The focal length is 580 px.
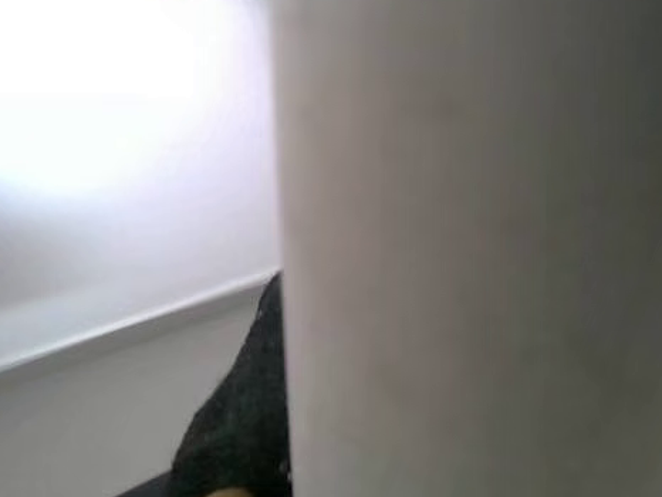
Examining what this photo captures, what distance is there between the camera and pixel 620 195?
0.135 feet

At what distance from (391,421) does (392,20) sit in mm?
36

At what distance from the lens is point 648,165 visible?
0.131ft

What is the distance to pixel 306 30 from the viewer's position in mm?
47

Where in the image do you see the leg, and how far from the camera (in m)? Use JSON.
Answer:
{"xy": [532, 253], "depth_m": 0.044}

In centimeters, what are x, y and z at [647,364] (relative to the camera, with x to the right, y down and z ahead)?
(2.7, 1.0, 4.7)

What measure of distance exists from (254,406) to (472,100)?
0.047m

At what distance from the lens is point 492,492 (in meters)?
0.054

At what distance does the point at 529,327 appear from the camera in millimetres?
46

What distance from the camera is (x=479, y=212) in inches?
1.74

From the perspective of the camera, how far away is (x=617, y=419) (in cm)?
4.9

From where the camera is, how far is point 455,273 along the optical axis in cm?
4.7

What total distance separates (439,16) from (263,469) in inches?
2.12

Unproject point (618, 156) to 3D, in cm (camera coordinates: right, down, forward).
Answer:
(2.1, -0.7, 4.0)
